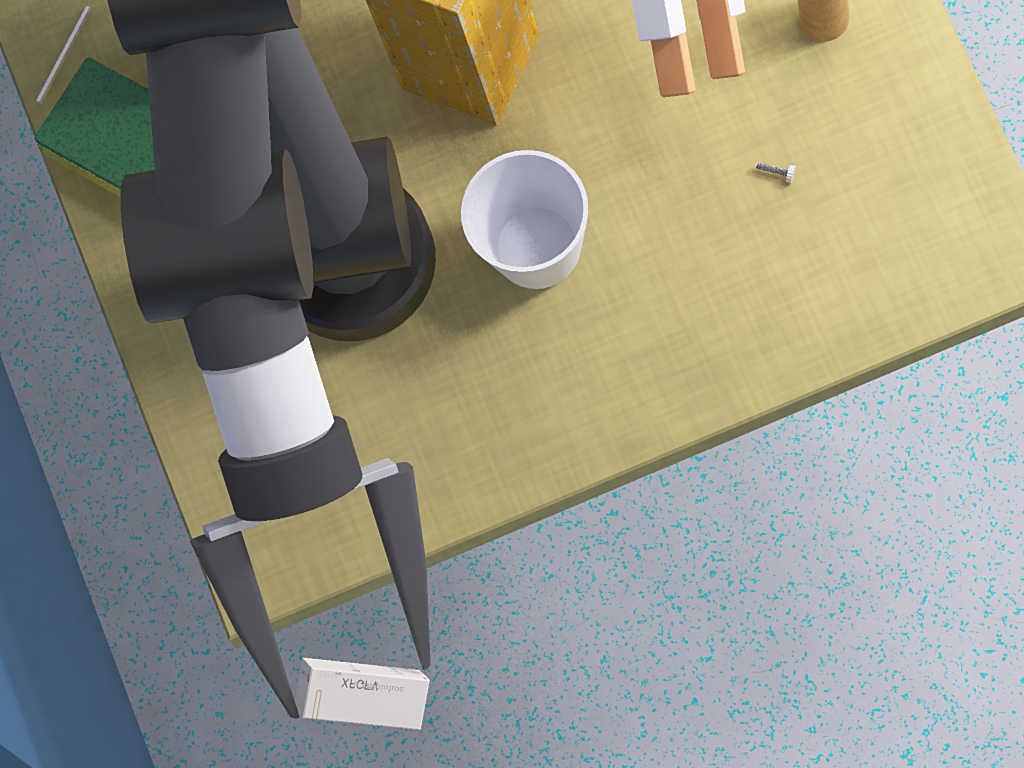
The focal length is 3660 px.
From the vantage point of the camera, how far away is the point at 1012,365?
10.165ft

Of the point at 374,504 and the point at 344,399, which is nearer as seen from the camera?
the point at 374,504

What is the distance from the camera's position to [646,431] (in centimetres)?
244.2

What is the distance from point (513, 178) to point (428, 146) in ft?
0.303

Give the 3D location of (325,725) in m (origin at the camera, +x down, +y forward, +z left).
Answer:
(0.288, 3.082, 0.157)

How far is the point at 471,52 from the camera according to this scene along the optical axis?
93.72 inches

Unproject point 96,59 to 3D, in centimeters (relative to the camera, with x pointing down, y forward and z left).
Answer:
(-22.7, 256.3, 29.1)

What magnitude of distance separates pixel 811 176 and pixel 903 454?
65.5 cm

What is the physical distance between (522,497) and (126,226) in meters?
0.464

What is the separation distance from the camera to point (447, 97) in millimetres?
2500

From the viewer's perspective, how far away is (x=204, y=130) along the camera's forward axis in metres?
2.020

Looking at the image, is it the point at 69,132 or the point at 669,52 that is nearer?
the point at 669,52

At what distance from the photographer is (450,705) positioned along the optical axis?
121.02 inches

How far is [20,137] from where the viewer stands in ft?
10.702

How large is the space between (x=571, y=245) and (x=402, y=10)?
191 mm

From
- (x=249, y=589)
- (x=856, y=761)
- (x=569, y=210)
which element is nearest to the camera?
(x=249, y=589)

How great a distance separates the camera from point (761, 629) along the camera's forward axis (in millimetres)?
3061

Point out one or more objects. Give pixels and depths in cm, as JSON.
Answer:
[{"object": "box", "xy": [361, 694], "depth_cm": 217.1}, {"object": "bolt", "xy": [779, 171], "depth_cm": 247.3}]
